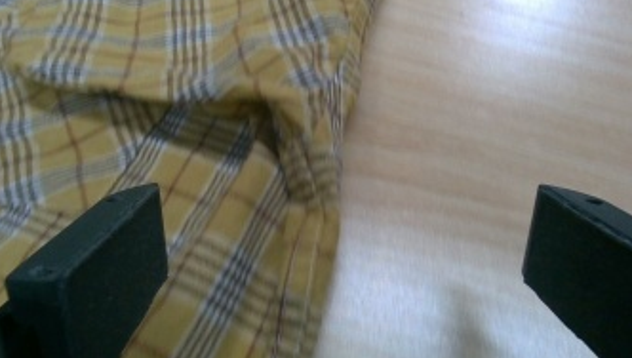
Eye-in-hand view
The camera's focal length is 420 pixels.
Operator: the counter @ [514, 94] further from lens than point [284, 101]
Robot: Yes.
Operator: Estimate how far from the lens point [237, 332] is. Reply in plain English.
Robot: That's 112 mm.
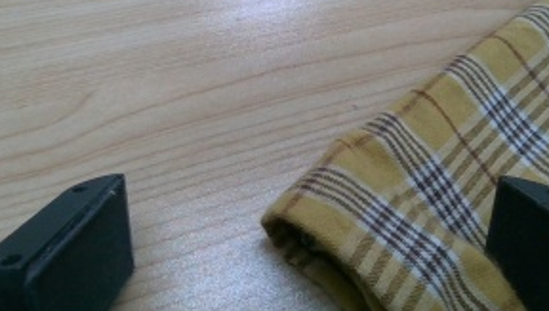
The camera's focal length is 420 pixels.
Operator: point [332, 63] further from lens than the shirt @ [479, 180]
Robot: Yes.
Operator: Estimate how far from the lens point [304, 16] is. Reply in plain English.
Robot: That's 144 mm.
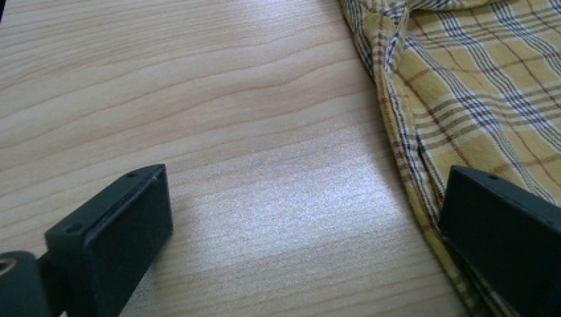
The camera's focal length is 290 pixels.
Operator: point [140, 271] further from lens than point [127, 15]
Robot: No.
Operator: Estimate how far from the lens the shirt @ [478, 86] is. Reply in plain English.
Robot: That's 119 mm.
